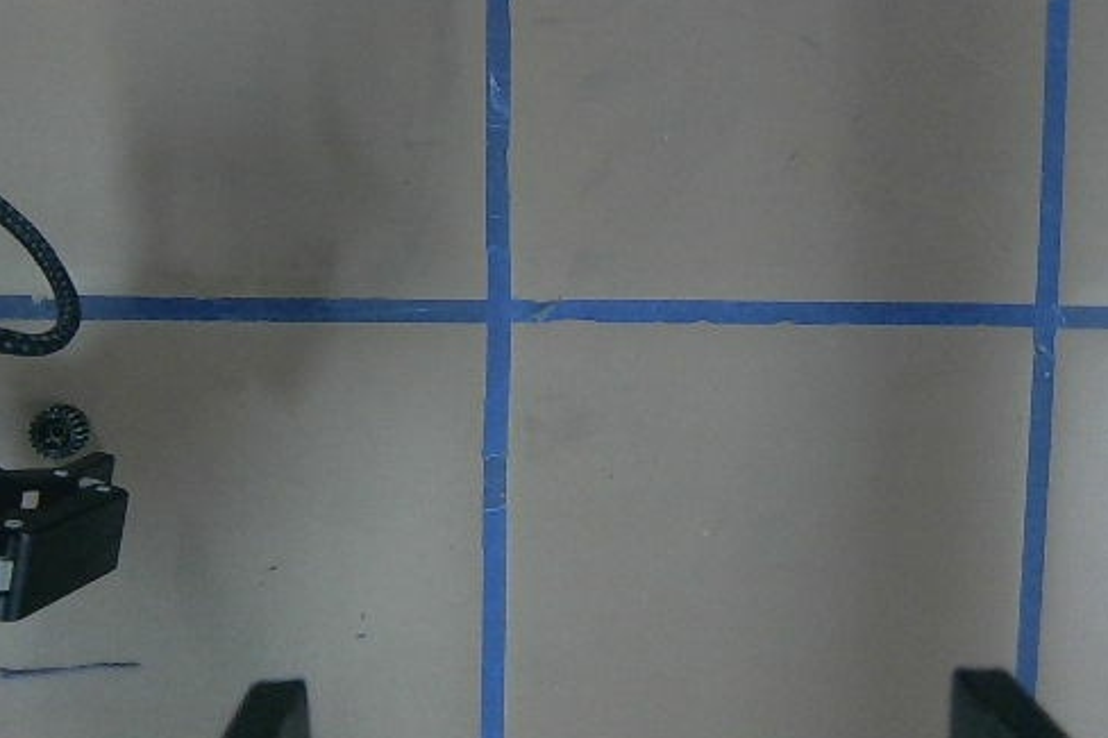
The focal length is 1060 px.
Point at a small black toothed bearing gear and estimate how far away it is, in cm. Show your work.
Pixel: (57, 430)
Endpoints: (32, 445), (87, 417)
Size in pixels = sqrt((87 - 32)^2 + (445 - 417)^2) = 62 px
Physical size ≈ 2.5 cm
Distance = focal length * physical size / size in pixels = 1060 * 2.5 / 62 = 42.7 cm
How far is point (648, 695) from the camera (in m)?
0.462
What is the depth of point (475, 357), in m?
0.446
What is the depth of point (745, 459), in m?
0.457
